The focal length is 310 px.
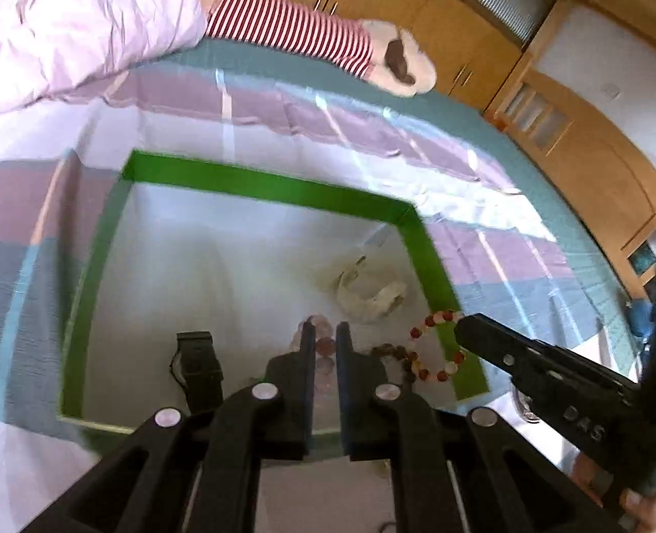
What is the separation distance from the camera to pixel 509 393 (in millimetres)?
300

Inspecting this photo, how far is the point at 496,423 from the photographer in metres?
0.063

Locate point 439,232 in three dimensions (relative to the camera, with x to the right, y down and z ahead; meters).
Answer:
(0.161, -0.048, 0.430)

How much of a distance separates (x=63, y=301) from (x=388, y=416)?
235 millimetres

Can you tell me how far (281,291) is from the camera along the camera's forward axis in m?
0.269

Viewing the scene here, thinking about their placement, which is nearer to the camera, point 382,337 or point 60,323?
point 60,323

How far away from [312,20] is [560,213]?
1.059 meters

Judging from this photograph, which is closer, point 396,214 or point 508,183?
point 396,214

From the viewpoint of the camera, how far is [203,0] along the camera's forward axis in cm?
53.7

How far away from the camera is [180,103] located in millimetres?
385

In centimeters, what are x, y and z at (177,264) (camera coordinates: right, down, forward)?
(-12.5, 0.0, 24.0)

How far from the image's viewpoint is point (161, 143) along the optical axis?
0.321m

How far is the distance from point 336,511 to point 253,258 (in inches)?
8.75

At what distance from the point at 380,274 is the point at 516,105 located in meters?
1.584

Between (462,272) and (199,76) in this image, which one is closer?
(462,272)

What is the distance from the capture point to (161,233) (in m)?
0.249

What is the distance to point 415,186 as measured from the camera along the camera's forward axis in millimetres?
490

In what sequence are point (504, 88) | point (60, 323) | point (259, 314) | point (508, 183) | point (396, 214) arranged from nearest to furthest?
1. point (60, 323)
2. point (259, 314)
3. point (396, 214)
4. point (508, 183)
5. point (504, 88)

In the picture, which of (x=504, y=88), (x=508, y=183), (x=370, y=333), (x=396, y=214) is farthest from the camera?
(x=504, y=88)

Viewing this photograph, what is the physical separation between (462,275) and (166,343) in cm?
35.6

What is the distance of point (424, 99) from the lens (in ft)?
3.194

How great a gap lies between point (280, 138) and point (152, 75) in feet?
0.924

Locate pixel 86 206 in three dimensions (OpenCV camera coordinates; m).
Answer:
(-0.231, -0.054, 0.229)
